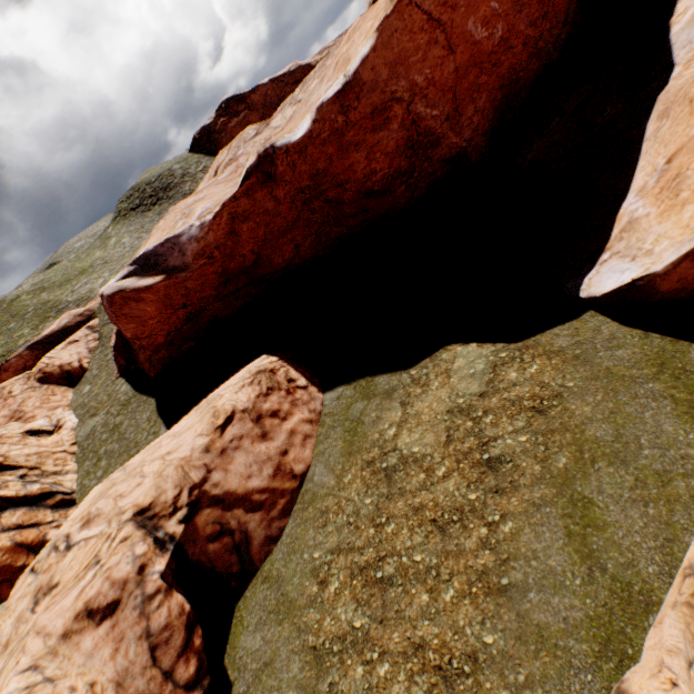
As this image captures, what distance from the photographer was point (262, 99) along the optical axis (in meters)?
52.9

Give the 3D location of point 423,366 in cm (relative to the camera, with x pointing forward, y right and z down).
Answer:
(1303, 279, 75)

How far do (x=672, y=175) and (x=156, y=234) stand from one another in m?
21.7

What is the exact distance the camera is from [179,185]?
165 ft

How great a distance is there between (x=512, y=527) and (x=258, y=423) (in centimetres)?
875

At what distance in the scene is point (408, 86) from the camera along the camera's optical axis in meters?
15.1

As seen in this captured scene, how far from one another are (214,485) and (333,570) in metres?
4.64

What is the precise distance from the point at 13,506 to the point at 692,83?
30421 mm

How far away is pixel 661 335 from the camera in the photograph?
9953 millimetres

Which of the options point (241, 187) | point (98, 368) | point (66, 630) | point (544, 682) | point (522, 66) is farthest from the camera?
point (98, 368)

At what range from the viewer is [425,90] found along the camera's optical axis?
50.9ft

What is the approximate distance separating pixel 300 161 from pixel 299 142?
2.58ft

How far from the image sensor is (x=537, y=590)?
7747 millimetres

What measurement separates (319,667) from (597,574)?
6.71 meters

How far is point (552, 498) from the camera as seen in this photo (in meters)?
8.71

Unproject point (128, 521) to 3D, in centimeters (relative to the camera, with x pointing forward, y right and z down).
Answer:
(1070, -666, 531)

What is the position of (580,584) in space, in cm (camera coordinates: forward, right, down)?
(751, 492, 503)

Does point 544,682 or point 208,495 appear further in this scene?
point 208,495

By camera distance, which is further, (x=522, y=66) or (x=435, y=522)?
(x=522, y=66)

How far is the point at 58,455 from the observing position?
783 inches

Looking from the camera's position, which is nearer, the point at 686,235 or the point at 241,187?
the point at 686,235

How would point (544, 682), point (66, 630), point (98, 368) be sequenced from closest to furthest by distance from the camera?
point (544, 682), point (66, 630), point (98, 368)

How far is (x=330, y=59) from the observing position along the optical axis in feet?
124
